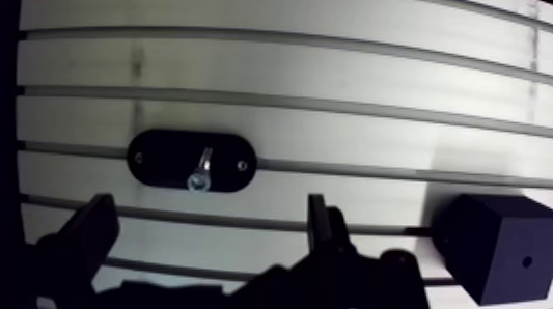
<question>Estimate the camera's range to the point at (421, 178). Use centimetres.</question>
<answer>32.6 cm</answer>
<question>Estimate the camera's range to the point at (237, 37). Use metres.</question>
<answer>0.303 m</answer>
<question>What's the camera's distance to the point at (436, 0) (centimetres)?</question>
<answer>29.9 cm</answer>
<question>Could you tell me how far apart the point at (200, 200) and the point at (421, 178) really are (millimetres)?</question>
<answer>187 mm</answer>
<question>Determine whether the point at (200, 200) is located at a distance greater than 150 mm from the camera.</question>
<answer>yes</answer>
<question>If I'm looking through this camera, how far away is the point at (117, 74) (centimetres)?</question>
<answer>30.1 cm</answer>
